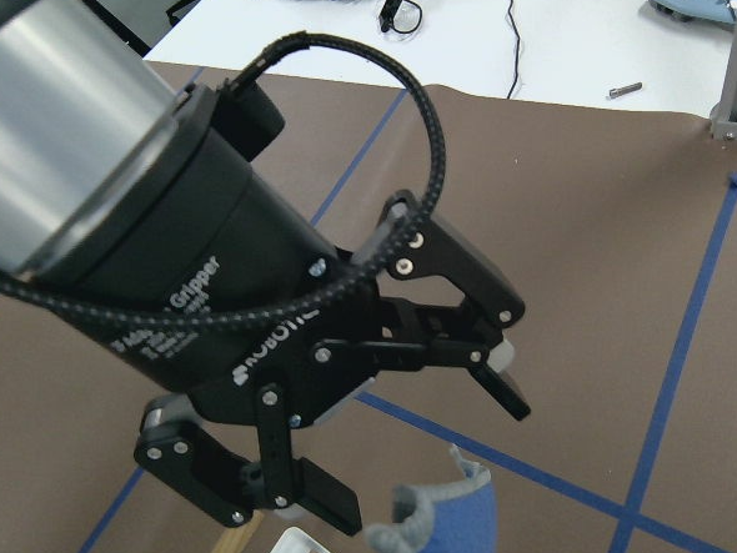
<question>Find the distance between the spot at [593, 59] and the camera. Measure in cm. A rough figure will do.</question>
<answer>About 86 cm.</answer>
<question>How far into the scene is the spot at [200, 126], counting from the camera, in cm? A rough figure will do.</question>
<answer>About 18 cm.</answer>
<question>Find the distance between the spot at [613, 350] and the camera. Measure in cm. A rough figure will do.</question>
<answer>About 49 cm.</answer>
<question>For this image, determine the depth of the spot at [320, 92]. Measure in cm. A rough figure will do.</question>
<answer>About 84 cm.</answer>
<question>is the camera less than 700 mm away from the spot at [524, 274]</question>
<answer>Yes.</answer>
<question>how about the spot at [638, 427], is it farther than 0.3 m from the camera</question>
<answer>Yes.</answer>
